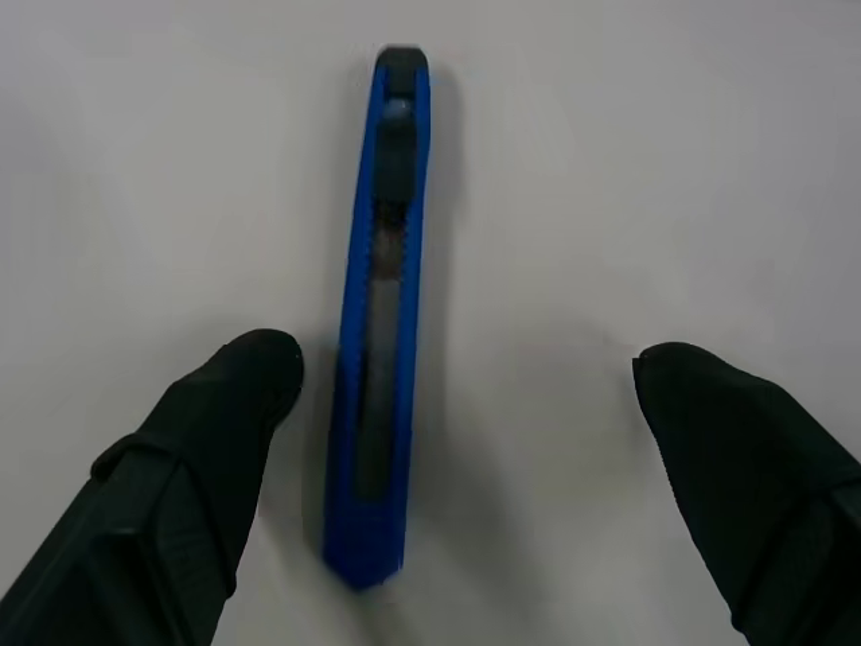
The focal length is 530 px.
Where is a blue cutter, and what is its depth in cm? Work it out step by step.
Pixel: (371, 416)
Edge pixels: (342, 315), (416, 320)
Size in pixels = √((416 − 342)² + (320 − 315)²) = 74 px
Real size ≈ 1.5 cm
Distance = focal length × real size ÷ size in pixels = 530 × 1.5 ÷ 74 = 10.7 cm
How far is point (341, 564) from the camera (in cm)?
9.5
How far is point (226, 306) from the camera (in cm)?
11.0
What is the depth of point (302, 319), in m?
0.110
